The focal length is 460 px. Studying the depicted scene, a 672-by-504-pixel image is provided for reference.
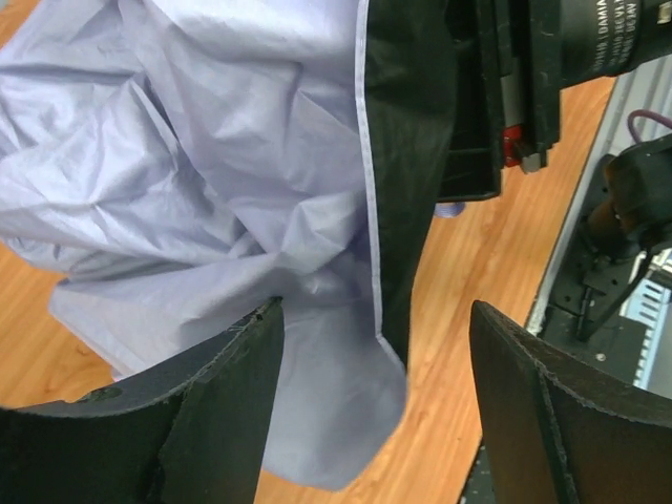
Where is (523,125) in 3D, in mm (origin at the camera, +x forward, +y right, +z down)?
(174, 74, -50)

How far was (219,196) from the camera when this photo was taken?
16.2 centimetres

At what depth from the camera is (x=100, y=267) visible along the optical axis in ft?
0.603

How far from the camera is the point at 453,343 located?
17.25 inches

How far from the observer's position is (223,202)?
163 mm

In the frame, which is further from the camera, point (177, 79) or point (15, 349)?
point (15, 349)

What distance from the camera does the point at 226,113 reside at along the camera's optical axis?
137mm

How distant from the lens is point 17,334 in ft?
1.478

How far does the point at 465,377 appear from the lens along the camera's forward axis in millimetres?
427

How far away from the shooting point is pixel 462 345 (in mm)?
437

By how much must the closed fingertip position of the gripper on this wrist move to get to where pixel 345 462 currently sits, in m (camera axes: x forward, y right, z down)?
(0.011, -0.010, 0.056)

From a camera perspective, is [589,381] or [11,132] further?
[11,132]

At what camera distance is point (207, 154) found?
0.149 meters

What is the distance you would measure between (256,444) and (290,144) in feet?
0.279

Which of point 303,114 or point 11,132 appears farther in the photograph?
point 11,132

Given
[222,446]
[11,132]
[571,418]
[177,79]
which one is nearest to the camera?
[571,418]

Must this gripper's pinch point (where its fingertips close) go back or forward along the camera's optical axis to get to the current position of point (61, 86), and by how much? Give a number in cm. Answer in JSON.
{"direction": "forward", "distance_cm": 2.3}

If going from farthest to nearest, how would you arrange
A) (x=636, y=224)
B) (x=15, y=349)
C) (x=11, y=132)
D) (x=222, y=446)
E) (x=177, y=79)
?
1. (x=15, y=349)
2. (x=636, y=224)
3. (x=11, y=132)
4. (x=177, y=79)
5. (x=222, y=446)

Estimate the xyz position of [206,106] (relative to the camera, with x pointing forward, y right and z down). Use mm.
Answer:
(136, -37, -42)

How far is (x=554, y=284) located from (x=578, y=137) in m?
0.194

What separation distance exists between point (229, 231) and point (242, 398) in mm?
76

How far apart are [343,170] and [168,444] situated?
9.3cm

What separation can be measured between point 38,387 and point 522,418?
46.7cm

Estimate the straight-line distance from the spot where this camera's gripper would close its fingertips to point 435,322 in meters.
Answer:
0.314

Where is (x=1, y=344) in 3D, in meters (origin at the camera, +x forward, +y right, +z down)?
(0.448, -0.308, 0.086)

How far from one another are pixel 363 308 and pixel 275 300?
0.030 m

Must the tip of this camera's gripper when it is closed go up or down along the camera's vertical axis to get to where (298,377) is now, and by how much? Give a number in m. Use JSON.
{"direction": "down", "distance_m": 0.024}
